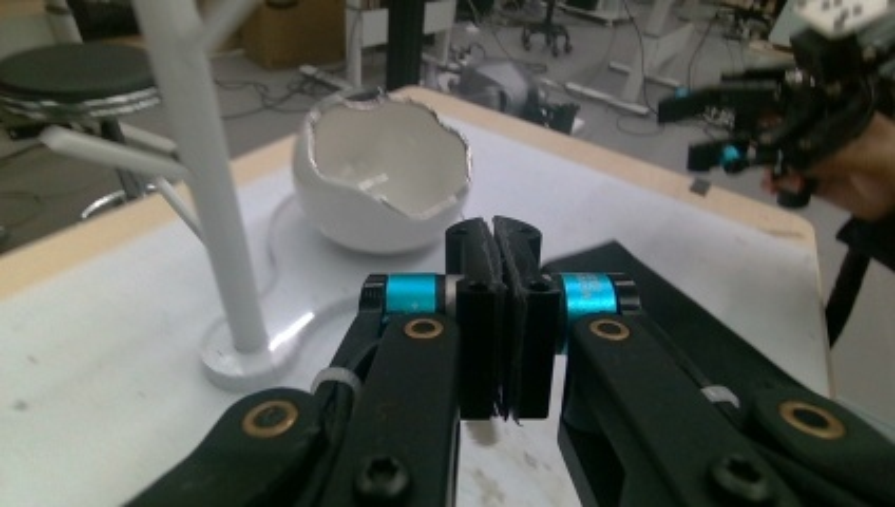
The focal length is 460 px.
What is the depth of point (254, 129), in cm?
188.1
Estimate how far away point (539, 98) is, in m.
2.045
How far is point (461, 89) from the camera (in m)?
2.096
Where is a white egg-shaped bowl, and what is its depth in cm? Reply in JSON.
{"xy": [383, 176], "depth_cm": 40.2}
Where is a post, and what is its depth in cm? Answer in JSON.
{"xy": [205, 180], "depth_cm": 20.6}
